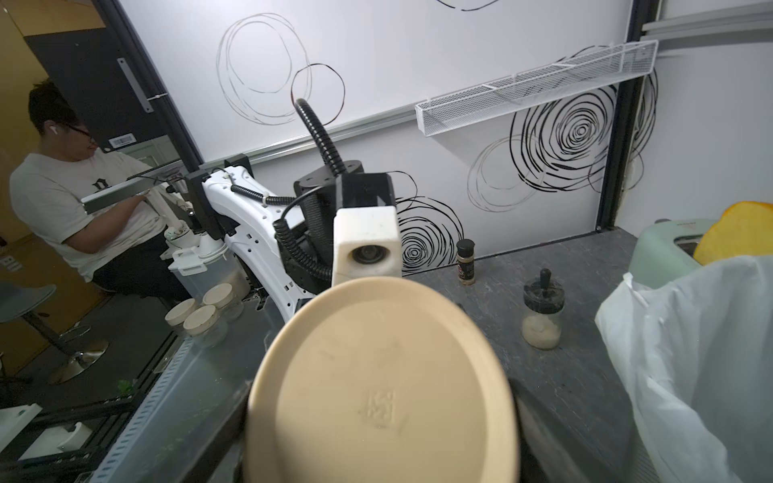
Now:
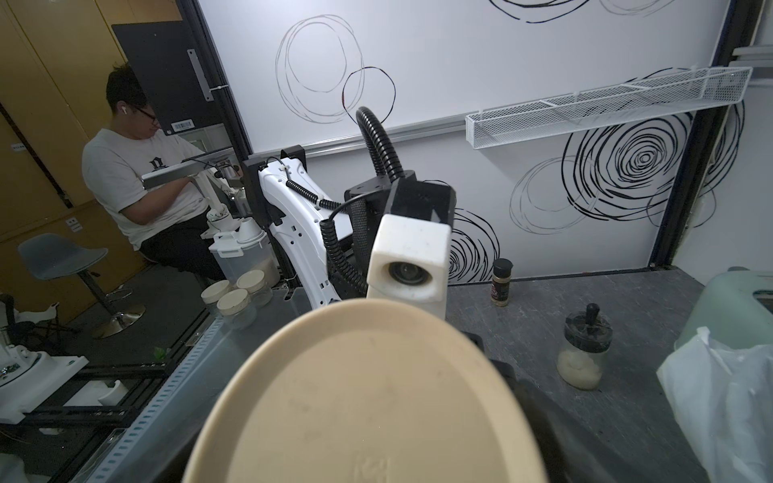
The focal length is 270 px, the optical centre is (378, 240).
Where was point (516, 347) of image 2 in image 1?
[485, 320]
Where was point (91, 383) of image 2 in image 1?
[48, 431]
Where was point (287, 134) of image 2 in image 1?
[238, 139]
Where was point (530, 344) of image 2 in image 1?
[497, 316]
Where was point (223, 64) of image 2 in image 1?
[159, 72]
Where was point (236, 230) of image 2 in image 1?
[196, 245]
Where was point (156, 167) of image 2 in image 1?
[99, 189]
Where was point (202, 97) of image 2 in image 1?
[141, 109]
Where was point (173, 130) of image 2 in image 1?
[112, 146]
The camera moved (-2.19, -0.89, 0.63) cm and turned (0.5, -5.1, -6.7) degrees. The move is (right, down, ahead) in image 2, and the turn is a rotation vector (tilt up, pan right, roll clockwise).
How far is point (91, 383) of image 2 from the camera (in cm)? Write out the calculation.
In image 1: (48, 431)
Lens distortion: small, but non-square pixels can throw off triangulation
Depth by eye: about 66.6 cm
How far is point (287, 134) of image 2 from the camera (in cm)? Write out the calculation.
In image 1: (238, 139)
Lens distortion: small
Without the rotation = (238, 139) rotated by (-0.5, 5.1, 6.7) degrees = (279, 132)
Parallax in x = 279 - 287 = -8 px, too small to triangulate
Depth by eye: about 66.7 cm
